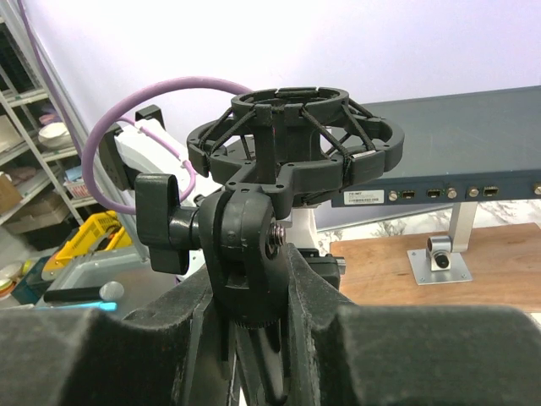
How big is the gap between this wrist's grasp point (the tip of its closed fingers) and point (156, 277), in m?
0.799

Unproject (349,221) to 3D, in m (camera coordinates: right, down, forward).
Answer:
(0.211, 0.045, 0.912)

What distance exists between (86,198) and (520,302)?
9.071 ft

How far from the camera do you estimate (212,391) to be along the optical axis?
0.089 m

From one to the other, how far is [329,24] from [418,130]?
0.327m

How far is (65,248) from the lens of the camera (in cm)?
208.0

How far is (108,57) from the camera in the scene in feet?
2.316

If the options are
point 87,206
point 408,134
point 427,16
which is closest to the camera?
point 408,134

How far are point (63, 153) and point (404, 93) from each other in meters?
2.449

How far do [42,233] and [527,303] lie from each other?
3.055 m

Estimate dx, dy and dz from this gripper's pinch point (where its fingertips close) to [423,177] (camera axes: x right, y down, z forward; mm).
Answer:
(188, -53, 249)

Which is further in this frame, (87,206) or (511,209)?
(87,206)

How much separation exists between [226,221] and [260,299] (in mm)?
25

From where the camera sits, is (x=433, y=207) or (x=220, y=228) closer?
(x=220, y=228)

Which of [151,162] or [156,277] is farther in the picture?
[156,277]

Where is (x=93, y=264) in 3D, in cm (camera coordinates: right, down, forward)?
(-54.7, 18.1, 100.4)

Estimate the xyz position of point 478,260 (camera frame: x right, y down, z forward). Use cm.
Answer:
(40.9, 11.1, 65.3)

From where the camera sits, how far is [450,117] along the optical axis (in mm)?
523

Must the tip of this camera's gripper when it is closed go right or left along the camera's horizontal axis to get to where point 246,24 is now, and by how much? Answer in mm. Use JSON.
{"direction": "left", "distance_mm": 48}

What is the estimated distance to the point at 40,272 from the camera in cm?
218.8

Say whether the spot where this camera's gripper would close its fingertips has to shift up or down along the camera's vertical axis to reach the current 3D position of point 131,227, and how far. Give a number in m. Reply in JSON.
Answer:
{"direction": "down", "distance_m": 0.041}

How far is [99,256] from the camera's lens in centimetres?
103.4

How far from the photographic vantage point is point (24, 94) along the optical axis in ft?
7.443

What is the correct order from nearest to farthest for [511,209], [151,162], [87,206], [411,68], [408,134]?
[151,162] → [408,134] → [411,68] → [511,209] → [87,206]

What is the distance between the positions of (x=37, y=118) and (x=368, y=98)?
104.42 inches

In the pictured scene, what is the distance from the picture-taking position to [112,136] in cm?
44.3

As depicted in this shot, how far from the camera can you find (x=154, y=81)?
0.738 metres
